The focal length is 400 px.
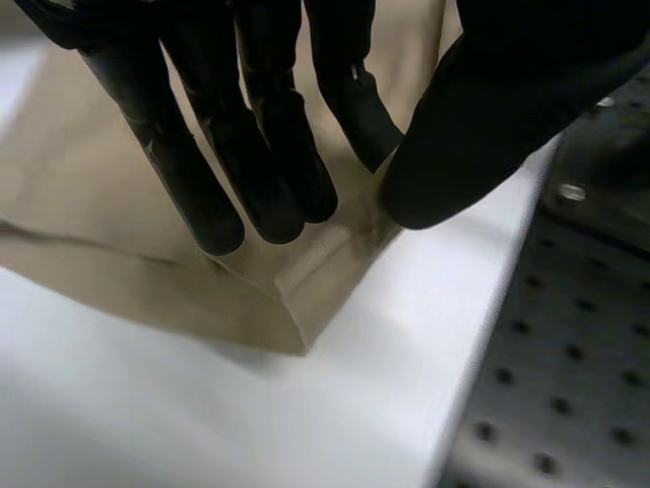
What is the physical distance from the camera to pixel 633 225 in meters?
0.220

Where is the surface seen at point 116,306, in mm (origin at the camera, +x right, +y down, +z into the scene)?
(-108, 30, 204)

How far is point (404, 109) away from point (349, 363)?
5.92 inches

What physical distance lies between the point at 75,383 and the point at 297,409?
106mm

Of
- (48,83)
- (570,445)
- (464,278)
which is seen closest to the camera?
(570,445)

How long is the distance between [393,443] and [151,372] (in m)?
0.118

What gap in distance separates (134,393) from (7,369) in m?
0.063

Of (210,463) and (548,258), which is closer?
(210,463)

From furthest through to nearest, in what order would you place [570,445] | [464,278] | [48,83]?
[48,83]
[464,278]
[570,445]

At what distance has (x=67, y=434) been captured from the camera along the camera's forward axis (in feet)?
0.587

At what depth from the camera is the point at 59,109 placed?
24.8 cm

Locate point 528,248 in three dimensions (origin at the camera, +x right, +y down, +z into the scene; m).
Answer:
(0.110, 0.001, 0.216)

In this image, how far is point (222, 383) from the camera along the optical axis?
0.622 feet

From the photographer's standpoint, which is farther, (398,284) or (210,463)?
(398,284)

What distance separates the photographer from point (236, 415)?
184 mm

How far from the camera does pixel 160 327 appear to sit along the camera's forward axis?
0.200m

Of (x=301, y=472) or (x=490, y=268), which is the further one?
(x=490, y=268)

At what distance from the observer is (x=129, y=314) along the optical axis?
202mm

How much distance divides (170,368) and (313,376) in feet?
0.228

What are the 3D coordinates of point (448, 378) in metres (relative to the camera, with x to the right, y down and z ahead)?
(0.058, 0.063, 0.190)

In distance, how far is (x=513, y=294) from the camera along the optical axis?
20.4cm

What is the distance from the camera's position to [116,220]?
220 millimetres

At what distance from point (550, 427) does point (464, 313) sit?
0.201ft
